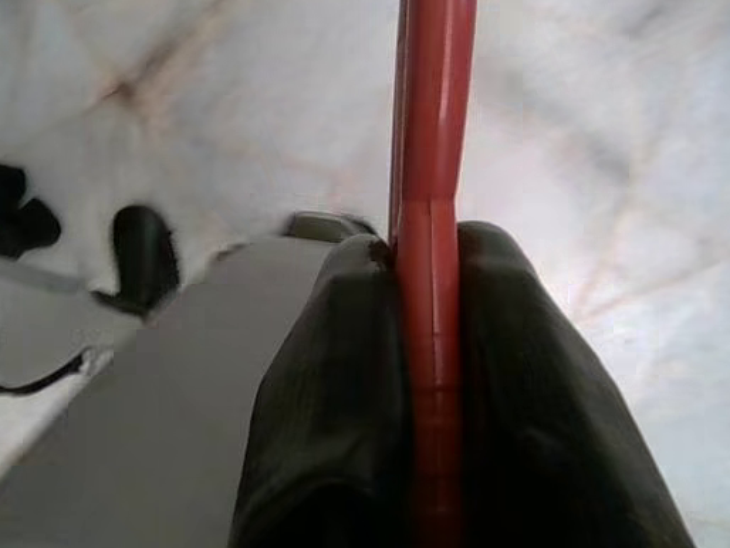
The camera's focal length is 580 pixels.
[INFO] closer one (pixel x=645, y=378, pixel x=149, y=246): pixel x=149, y=246
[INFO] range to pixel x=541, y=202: 23.9 in
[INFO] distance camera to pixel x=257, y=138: 23.8 in
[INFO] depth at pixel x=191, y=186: 24.2 in
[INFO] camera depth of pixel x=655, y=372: 25.1 in
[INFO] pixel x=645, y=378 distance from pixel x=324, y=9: 20.6 in
